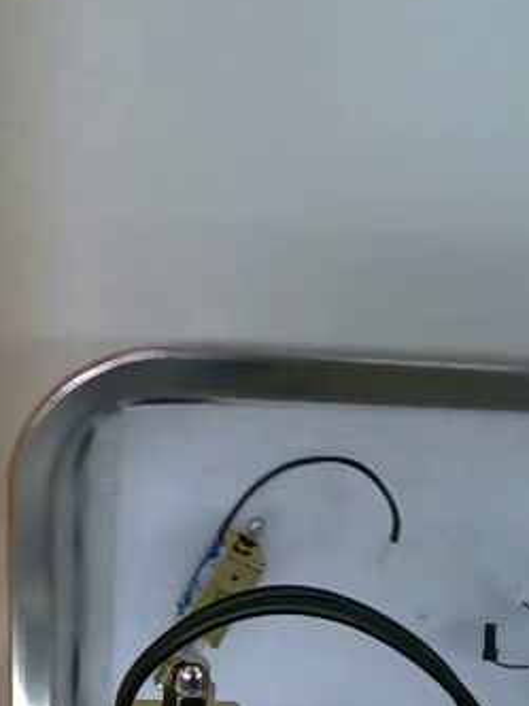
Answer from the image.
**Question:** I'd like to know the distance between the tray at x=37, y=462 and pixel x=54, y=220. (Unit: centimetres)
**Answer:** Best guess: 6.5 centimetres.

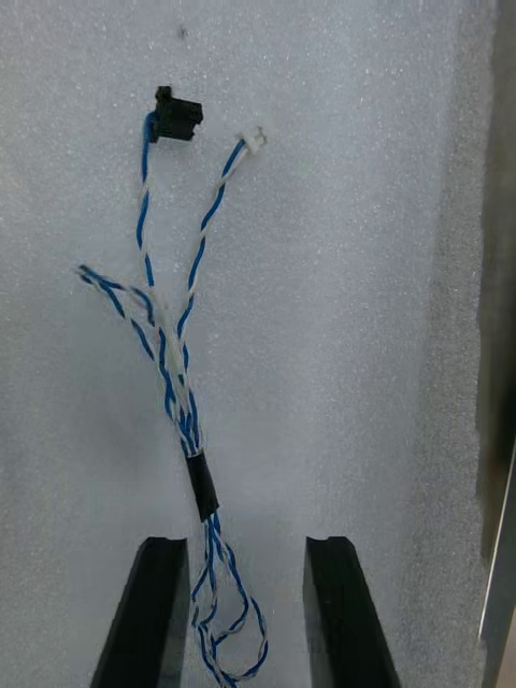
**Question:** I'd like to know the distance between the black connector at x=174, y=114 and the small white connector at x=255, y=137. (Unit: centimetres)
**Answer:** Best guess: 2.0 centimetres.

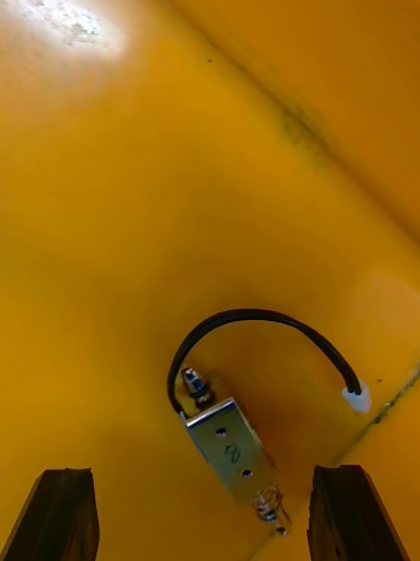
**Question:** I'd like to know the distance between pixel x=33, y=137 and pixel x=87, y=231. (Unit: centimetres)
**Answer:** Best guess: 2.5 centimetres.

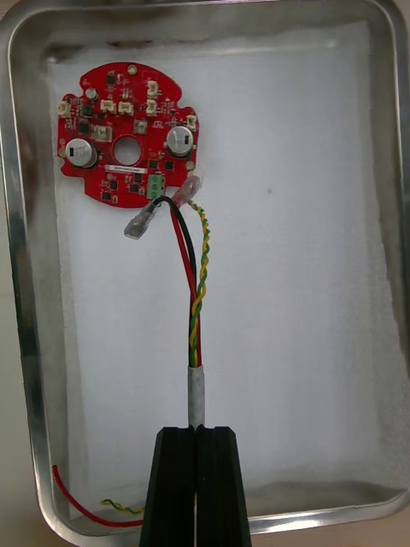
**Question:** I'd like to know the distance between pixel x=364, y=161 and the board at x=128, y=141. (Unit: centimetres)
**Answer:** Best guess: 16.5 centimetres.

